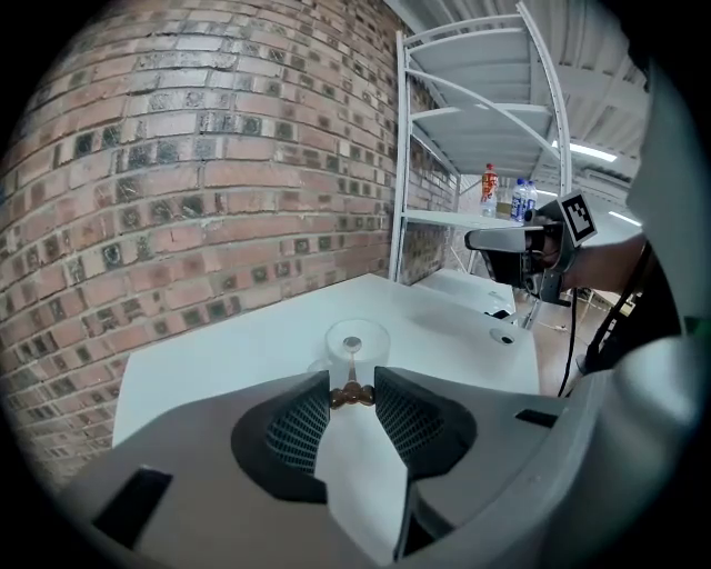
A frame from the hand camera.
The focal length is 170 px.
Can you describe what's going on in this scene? A gripper with black ridged fingers is holding a small brown object over a white table, close to a round translucent item. Behind the table are a brick wall and a white metal shelving unit with a few bottles on it. On the right, a person's arm is next to a dark device with a black-and-white square marker.
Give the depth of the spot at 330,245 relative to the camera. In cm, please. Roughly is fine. Around 53 cm.
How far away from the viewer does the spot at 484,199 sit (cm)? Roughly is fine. Around 51 cm.
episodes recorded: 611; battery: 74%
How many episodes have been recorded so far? 611 episodes have been recorded so far.
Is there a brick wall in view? Yes, on the left.
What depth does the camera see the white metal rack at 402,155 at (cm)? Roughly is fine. Around 57 cm.
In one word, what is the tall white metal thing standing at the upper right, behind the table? Shelf
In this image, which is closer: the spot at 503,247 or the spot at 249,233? The spot at 503,247.
